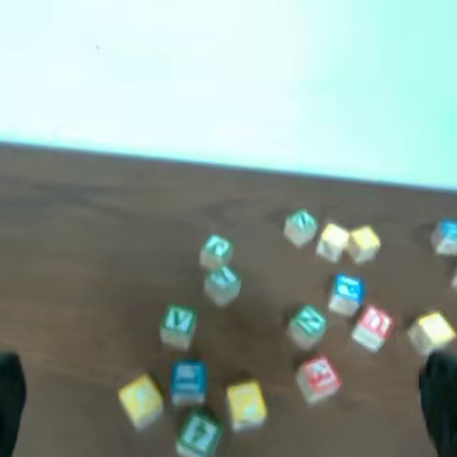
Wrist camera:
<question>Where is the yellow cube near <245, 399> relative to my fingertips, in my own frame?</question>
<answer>Right 2.5 centimetres, down 23.5 centimetres, forward 20.1 centimetres.</answer>
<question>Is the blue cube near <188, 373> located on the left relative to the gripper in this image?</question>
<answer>Yes.</answer>
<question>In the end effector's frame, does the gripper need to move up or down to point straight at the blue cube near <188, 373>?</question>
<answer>Down.</answer>
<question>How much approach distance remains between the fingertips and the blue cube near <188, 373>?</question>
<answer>Around 21.9 centimetres.</answer>
